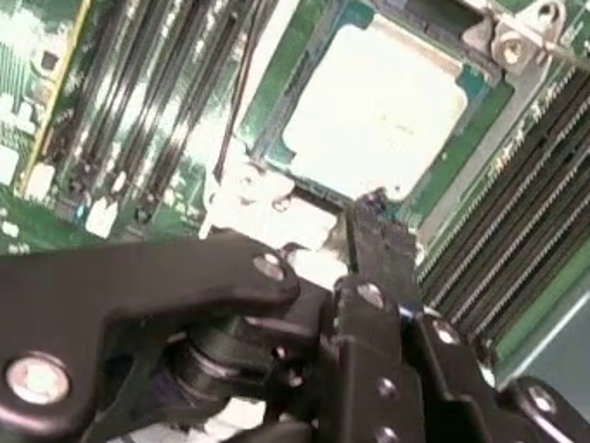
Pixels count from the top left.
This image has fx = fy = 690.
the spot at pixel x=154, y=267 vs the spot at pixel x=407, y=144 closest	The spot at pixel x=154, y=267
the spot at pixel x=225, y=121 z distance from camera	0.20 m
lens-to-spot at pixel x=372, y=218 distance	0.17 m
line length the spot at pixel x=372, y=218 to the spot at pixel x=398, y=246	0.01 m
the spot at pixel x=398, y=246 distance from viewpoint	0.16 m
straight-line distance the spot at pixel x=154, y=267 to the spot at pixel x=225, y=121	0.11 m
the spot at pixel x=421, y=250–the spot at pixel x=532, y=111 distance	0.05 m
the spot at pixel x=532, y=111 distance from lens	0.20 m
